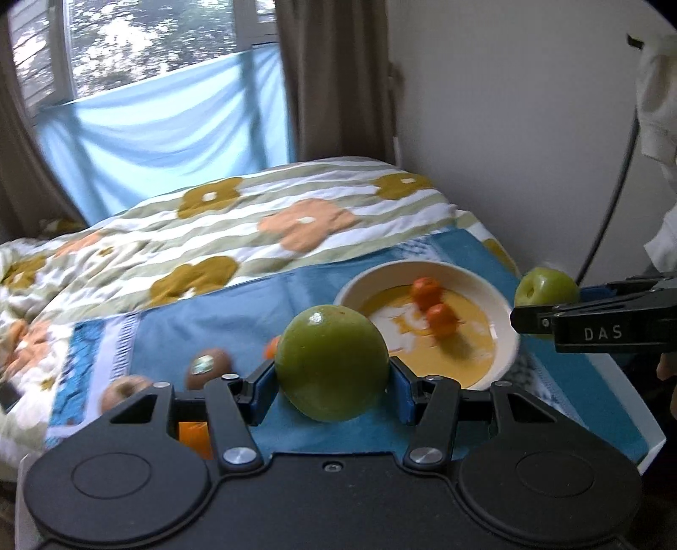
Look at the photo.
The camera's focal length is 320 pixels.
open gripper how much for the green apple at pixel column 332, row 371? Round it.

5 centimetres.

between the blue cloth at pixel column 207, row 121 and the green apple at pixel column 332, row 371 which is further from camera

The blue cloth.

